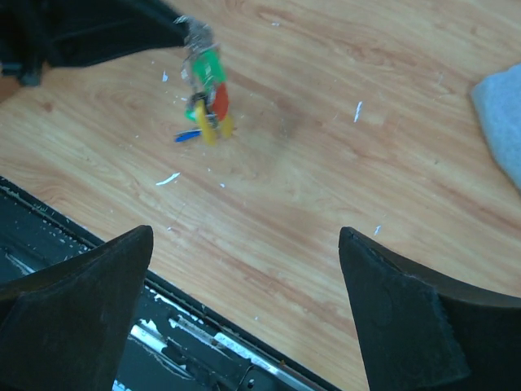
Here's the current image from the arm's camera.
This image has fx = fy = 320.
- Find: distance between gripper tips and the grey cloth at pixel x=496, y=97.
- Around 13.7 inches
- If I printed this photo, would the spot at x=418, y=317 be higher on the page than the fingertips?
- No
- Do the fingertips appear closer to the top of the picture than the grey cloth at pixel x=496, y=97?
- No
